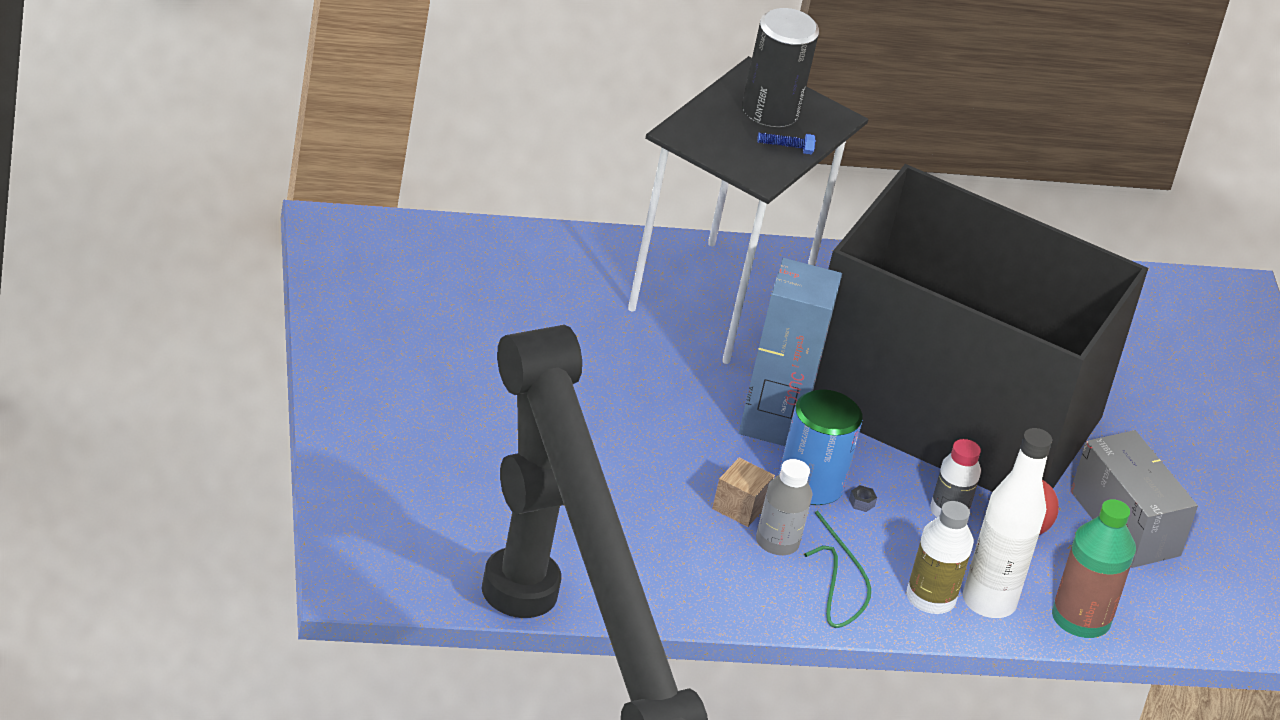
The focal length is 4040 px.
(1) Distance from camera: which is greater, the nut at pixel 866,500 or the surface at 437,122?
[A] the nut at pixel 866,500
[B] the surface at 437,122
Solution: B
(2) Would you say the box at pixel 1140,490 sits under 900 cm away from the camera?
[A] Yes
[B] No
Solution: A
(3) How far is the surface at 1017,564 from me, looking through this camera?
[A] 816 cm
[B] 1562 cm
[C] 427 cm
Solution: C
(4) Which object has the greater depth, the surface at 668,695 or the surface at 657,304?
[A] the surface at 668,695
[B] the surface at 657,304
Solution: B
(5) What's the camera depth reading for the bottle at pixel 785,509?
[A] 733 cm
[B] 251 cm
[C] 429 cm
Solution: C
